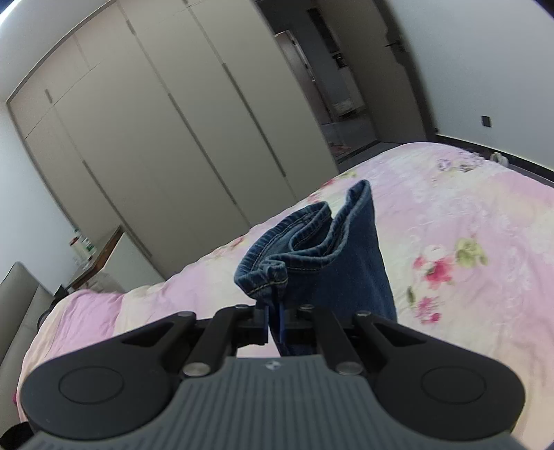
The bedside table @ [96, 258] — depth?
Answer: ~1356 mm
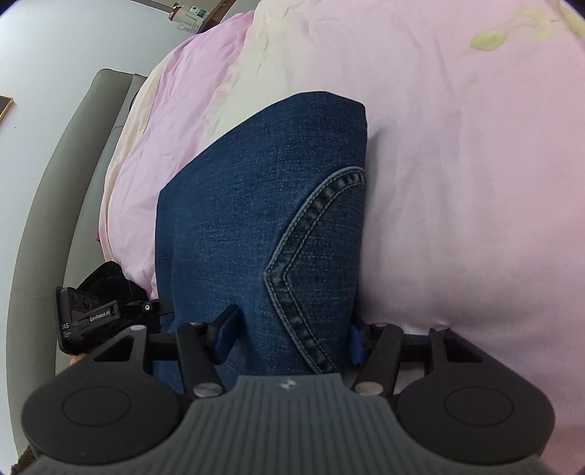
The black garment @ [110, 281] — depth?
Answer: ~469 mm
